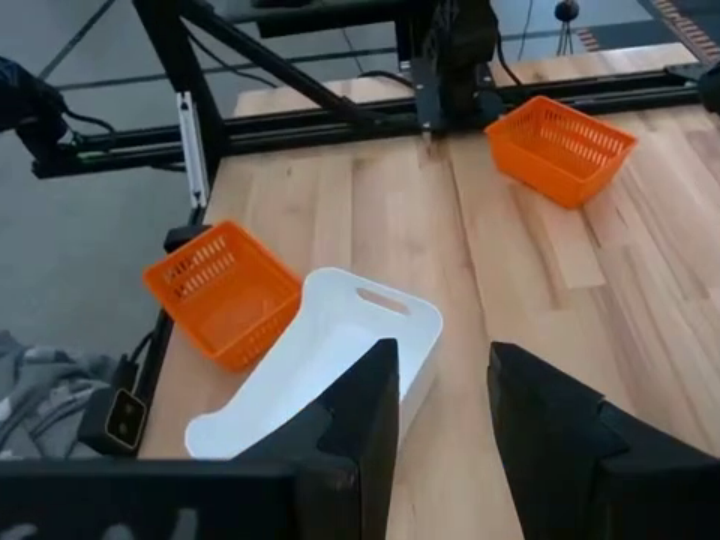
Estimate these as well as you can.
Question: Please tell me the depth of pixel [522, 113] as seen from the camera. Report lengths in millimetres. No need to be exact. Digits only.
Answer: 627

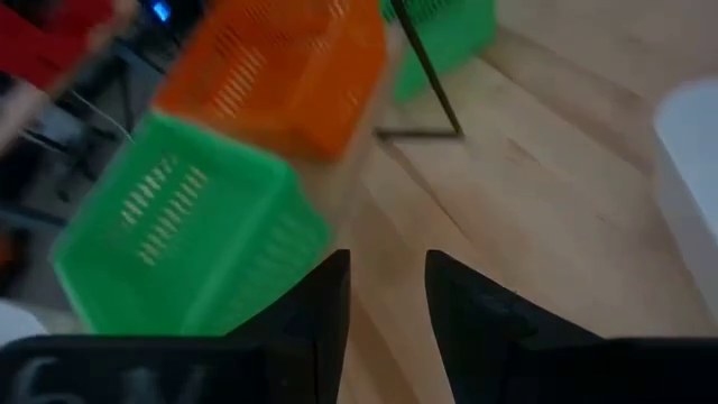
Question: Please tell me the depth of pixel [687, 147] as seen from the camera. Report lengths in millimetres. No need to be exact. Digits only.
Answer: 198

